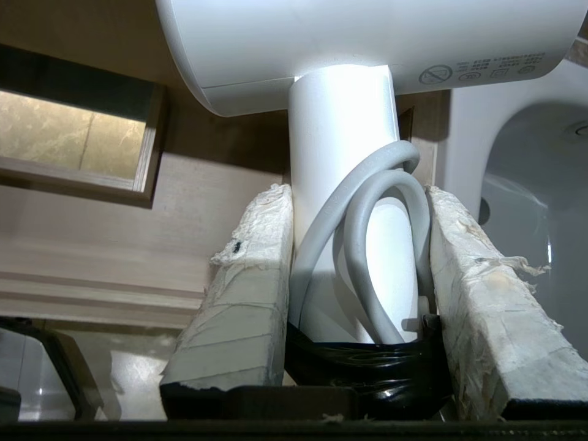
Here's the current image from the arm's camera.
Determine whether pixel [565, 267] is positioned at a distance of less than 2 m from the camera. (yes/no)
Yes.
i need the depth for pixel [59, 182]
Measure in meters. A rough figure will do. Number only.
0.69
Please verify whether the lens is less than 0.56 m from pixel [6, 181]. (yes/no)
No.
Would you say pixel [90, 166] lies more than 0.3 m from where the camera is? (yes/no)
Yes.
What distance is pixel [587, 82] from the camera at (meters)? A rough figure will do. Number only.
0.66
